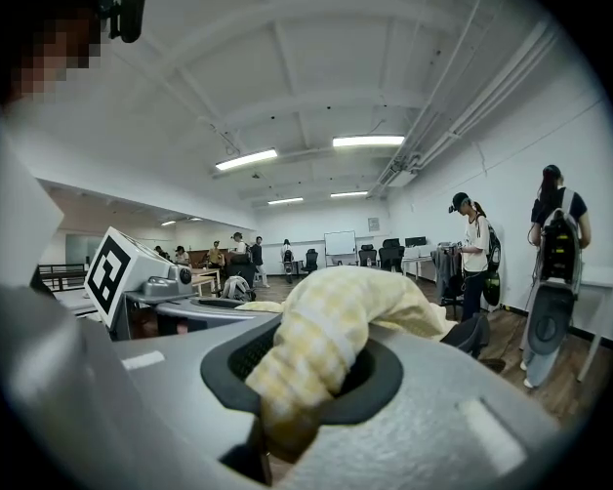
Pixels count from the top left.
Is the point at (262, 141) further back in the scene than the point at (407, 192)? No
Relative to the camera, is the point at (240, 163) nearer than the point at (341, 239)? Yes
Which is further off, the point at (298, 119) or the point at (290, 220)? The point at (290, 220)
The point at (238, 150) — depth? 2.1 m
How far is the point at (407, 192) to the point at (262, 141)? 4.3 m
